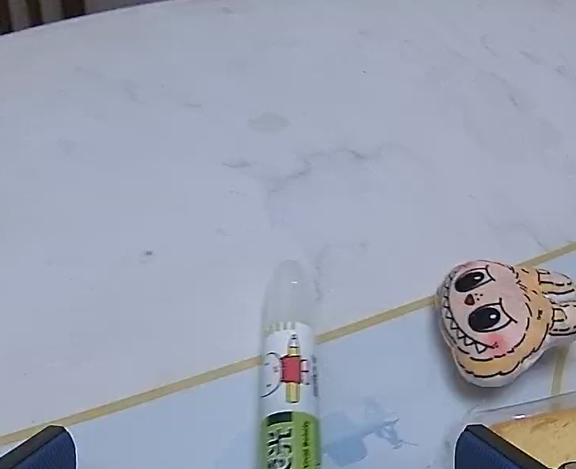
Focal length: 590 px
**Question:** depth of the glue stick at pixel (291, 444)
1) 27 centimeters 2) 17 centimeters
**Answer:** 2

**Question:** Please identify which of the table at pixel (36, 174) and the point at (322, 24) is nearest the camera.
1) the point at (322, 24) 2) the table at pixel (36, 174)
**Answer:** 2

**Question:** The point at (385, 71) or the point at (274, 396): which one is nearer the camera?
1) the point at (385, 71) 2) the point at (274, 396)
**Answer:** 2

